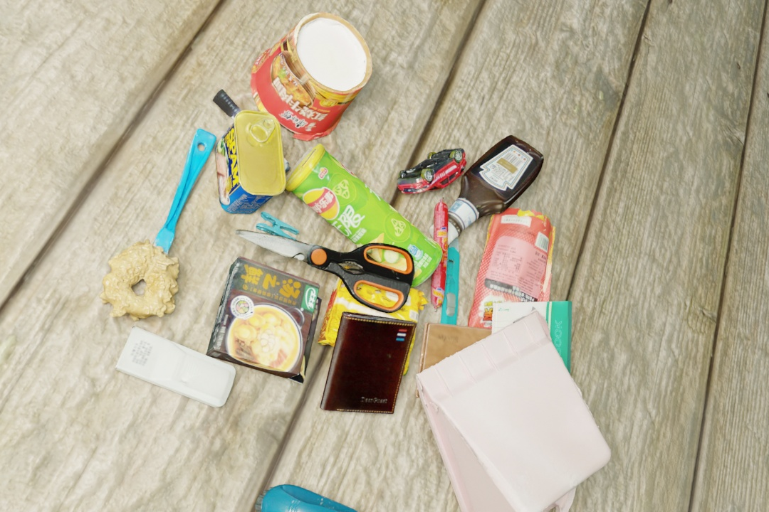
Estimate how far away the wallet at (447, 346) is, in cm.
86.2
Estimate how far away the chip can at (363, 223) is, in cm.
83.3
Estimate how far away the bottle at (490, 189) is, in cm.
92.9
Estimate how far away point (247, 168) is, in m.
0.74
